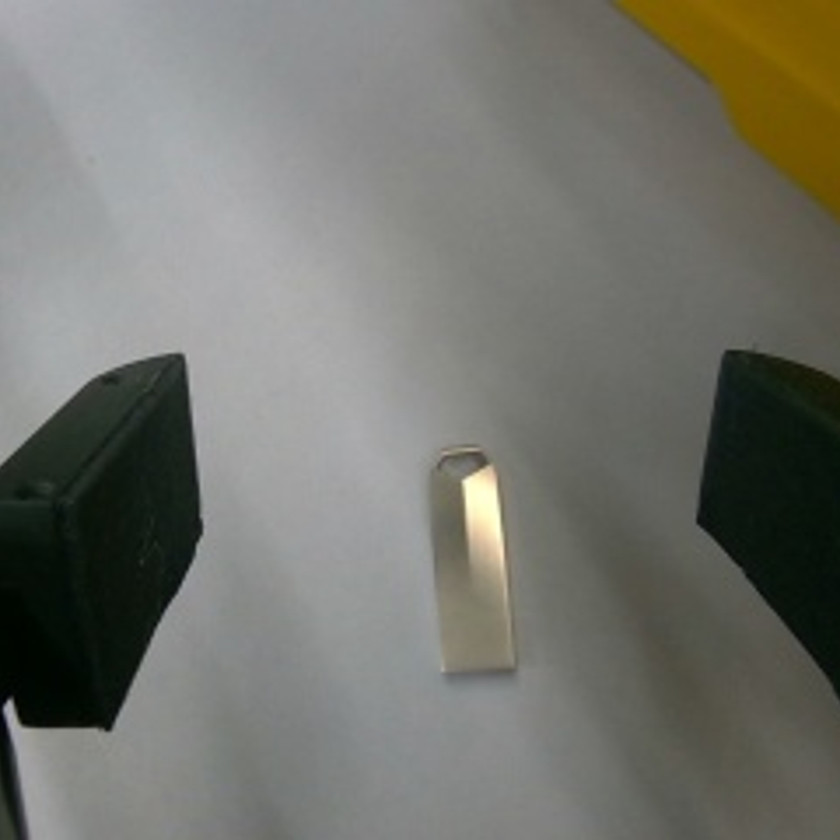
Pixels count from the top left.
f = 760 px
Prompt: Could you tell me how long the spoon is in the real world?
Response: not in frame

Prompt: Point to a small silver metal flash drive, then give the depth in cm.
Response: (474, 565), 13.0 cm

